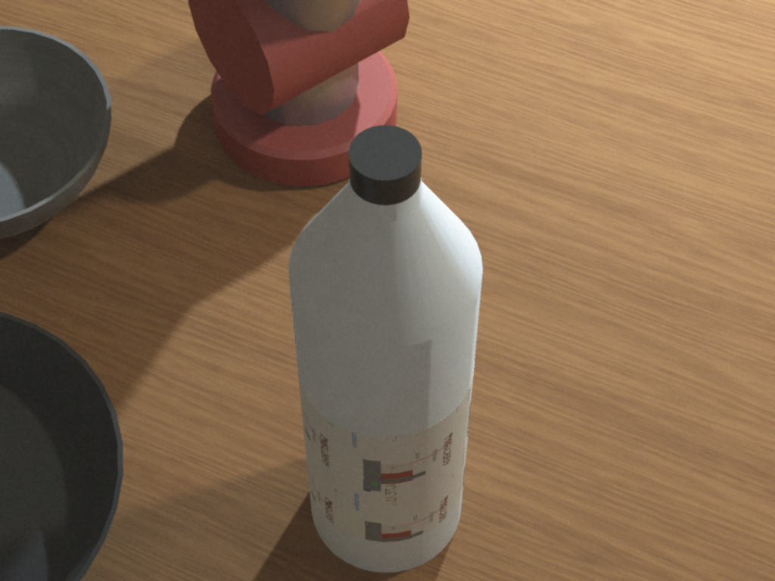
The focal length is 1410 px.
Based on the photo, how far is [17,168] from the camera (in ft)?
3.199

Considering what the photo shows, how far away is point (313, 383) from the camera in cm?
66.9

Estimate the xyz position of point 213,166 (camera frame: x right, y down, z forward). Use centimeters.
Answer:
(-12.1, -8.6, 98.1)

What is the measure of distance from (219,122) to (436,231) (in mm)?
394

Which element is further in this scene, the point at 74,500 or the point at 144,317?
the point at 144,317

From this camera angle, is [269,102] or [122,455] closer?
[122,455]

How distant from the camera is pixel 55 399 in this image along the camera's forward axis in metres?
0.855

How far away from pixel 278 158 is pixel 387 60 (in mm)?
116

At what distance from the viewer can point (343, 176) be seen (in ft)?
3.173

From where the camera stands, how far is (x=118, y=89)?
1024 mm

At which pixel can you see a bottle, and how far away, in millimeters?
(385, 357), 621 millimeters

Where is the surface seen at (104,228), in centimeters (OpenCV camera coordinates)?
(-19.0, -4.2, 95.0)

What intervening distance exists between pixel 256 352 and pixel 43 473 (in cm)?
15.0

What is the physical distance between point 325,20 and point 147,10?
0.836 feet

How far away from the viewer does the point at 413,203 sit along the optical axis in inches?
23.14

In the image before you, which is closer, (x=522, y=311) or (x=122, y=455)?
(x=122, y=455)

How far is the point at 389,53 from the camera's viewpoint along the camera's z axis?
1045 millimetres

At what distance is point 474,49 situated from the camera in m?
1.047
